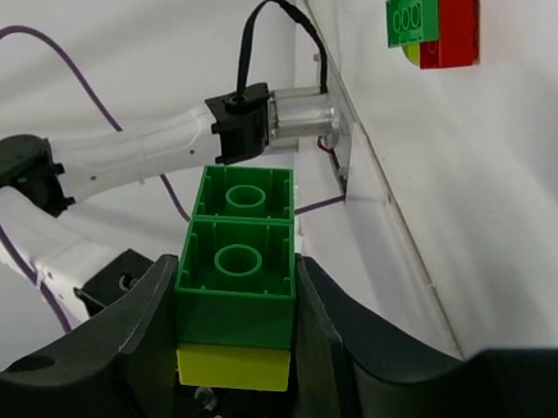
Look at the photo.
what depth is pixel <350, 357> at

7.5 centimetres

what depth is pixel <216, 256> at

13.9 centimetres

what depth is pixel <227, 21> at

91.4 centimetres

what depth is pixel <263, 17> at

92.2 centimetres

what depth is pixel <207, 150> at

60.3 centimetres

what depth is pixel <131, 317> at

9.4 centimetres

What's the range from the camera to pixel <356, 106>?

56.7 centimetres

